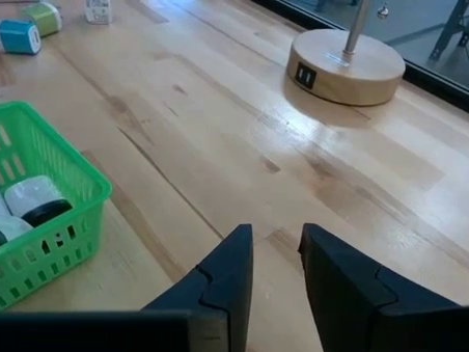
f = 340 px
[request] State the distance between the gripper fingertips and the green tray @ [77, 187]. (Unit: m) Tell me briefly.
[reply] From the end effector fingertips to the green tray @ [77, 187] it is 0.149 m.
